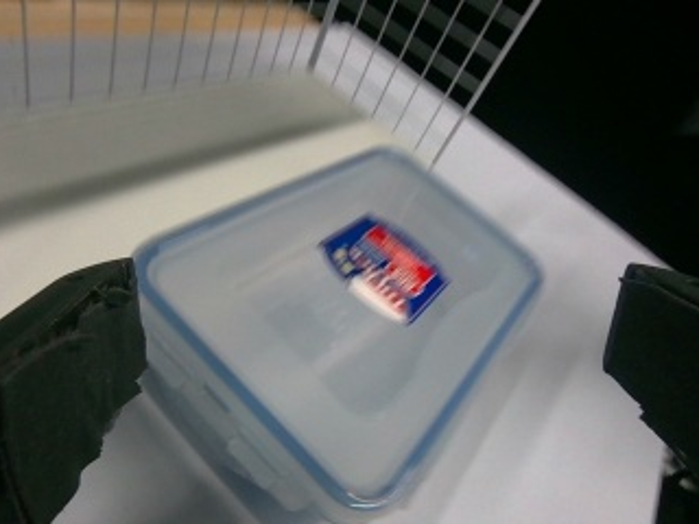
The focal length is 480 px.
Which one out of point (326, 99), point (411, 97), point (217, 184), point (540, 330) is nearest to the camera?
point (217, 184)

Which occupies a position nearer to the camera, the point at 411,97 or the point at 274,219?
the point at 274,219

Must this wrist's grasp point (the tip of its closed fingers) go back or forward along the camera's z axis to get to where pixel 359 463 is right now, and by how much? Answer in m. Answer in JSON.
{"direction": "forward", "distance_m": 0.033}

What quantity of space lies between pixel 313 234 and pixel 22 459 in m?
0.156

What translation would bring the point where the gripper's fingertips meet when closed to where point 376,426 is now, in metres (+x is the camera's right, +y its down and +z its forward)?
(0.004, 0.047, 0.044)

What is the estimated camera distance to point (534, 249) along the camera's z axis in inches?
16.25

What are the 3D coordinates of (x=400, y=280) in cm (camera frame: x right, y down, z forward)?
(2.2, 0.8, 20.9)

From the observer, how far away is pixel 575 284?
0.403 metres

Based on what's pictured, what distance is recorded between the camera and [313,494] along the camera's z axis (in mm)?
145

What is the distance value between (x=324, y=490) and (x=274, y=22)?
0.495m

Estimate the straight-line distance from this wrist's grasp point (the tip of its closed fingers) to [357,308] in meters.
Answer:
0.075

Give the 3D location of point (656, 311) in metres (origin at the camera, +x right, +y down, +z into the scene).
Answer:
(0.051, 0.008, 0.081)

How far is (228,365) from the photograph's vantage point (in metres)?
0.148

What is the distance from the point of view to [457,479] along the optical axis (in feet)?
0.770

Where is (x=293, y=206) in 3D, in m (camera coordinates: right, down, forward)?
(-0.025, -0.025, 0.213)

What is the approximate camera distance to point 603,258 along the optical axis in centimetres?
45.4

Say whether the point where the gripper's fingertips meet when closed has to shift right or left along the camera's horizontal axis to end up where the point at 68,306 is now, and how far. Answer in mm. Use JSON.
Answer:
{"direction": "left", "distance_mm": 46}

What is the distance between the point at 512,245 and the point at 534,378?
0.094m

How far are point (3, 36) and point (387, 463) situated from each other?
358 millimetres

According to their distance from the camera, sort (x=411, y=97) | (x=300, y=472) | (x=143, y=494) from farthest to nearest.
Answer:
(x=411, y=97), (x=143, y=494), (x=300, y=472)

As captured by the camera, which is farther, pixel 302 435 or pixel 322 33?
pixel 322 33

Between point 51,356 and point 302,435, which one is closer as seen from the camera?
point 51,356

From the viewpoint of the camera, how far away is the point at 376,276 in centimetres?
20.4

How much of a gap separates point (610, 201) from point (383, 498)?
61.5 cm

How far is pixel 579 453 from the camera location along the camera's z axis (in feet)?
0.915

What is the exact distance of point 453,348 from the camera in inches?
7.79

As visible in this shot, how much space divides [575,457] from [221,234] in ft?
0.772
